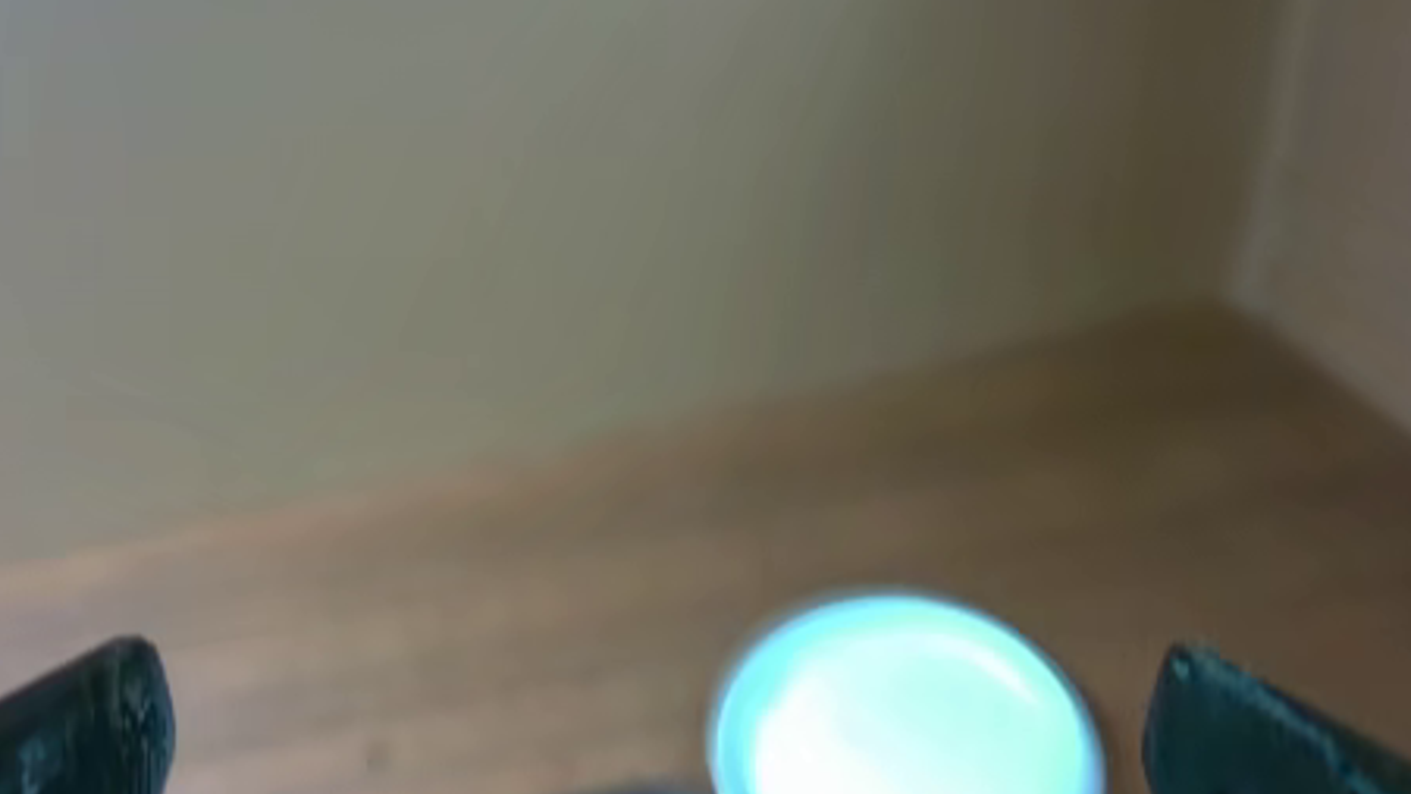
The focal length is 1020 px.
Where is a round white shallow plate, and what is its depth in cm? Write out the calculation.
Position in the image: (901, 726)
Endpoints: (710, 739), (1095, 739)
Apparent size = 1095 - 710 = 385 px
True size ≈ 19.0 cm
Distance from the camera = focal length · true size / apparent size = 1020 · 19.0 / 385 = 50.3 cm
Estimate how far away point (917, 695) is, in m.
0.547
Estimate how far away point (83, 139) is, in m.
0.628
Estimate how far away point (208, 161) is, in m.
0.648
